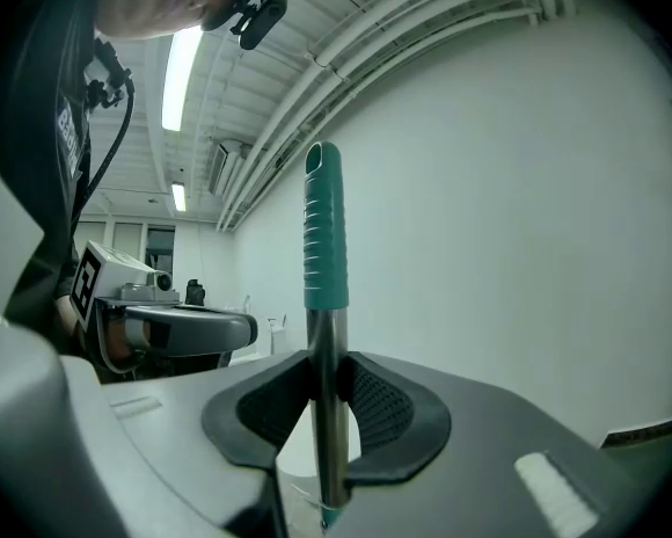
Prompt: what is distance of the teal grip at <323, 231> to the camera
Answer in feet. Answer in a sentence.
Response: Relative to the camera, the teal grip at <323, 231> sits at a depth of 0.3 ft.

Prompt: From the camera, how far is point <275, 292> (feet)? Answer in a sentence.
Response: From where the picture was taken, point <275, 292> is about 6.8 ft away.

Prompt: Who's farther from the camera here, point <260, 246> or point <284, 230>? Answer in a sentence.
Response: Given point <260, 246> and point <284, 230>, the farther one from the lens is point <260, 246>.

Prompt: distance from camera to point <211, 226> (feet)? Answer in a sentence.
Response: The distance from the camera to point <211, 226> is 12.1 ft.

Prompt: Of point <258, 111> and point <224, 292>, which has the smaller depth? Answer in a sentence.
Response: Out of point <258, 111> and point <224, 292>, closest to the camera is point <258, 111>.

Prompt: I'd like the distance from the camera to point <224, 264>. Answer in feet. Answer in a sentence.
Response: Seen from the camera, point <224, 264> lies at a depth of 12.7 ft.

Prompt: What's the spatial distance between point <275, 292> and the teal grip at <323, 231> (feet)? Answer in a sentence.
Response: From point <275, 292> to the teal grip at <323, 231> it is 7.0 ft.

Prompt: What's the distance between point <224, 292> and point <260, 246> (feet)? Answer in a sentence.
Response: As the crow flies, point <224, 292> to point <260, 246> is 7.3 ft.

